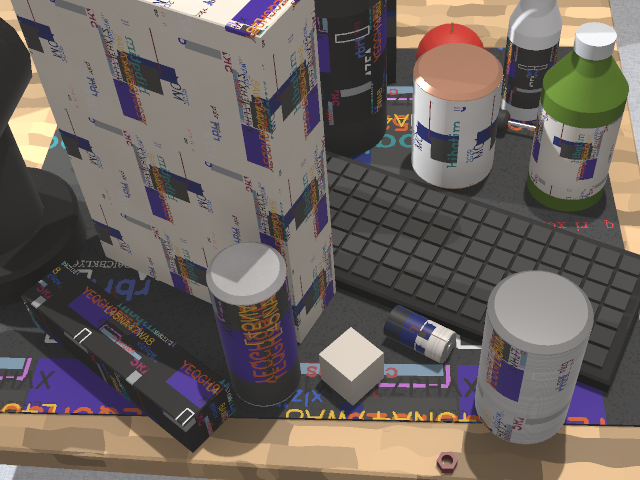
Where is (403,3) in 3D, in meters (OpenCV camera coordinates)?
(0.093, -0.262, 1.001)

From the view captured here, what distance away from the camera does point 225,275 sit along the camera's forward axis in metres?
0.586

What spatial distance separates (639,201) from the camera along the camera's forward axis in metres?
0.789

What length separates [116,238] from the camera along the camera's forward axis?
2.442 ft

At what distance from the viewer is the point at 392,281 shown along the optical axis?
72.2 cm

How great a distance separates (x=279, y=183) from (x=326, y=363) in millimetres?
157

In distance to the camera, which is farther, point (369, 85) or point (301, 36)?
point (369, 85)

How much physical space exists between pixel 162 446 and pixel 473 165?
0.352m

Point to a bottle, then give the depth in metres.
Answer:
(578, 122), 0.707 metres

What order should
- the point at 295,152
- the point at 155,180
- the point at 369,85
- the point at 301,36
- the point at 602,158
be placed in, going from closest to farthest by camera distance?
the point at 301,36 < the point at 295,152 < the point at 155,180 < the point at 602,158 < the point at 369,85

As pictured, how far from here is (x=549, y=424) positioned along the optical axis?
2.036 feet

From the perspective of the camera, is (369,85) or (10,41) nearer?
(10,41)

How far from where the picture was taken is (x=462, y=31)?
0.859 metres

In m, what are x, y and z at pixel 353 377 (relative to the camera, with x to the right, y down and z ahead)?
(0.024, 0.098, 0.647)

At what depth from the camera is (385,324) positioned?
69.1 cm

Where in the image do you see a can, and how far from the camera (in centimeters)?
(531,355), 55.4 centimeters

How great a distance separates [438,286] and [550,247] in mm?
101

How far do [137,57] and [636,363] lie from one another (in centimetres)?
42.5

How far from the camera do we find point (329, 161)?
81.6 centimetres
